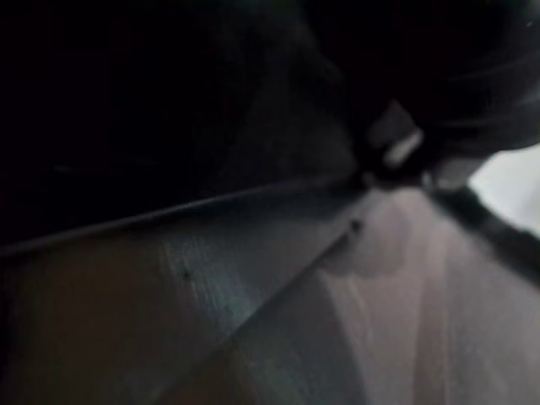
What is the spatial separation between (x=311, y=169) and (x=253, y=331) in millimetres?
61

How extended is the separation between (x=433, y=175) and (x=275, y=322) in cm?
7.6

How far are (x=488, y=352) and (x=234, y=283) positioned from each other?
9.5cm

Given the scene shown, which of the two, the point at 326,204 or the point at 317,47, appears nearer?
the point at 317,47

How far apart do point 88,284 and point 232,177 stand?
4.5cm

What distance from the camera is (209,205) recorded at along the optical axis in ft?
0.248

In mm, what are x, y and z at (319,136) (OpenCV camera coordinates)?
(14, -27, 92)

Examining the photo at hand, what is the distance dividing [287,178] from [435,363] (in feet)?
0.284

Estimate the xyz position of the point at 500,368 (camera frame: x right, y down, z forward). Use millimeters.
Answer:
(75, 54, 86)

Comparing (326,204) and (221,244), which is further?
(326,204)

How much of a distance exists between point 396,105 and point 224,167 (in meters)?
0.054

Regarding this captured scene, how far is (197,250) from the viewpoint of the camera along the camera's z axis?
67 mm

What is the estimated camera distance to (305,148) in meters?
0.093

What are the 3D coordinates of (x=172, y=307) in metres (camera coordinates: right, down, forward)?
(-0.026, 0.023, 0.060)

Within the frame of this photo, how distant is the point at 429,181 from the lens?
97mm

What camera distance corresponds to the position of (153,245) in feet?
0.206

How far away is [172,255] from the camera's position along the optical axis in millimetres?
64

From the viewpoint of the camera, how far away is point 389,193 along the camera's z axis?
0.410 ft

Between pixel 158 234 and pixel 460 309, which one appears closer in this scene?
pixel 158 234

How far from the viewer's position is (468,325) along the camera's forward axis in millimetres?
102

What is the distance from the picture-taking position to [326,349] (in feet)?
0.253
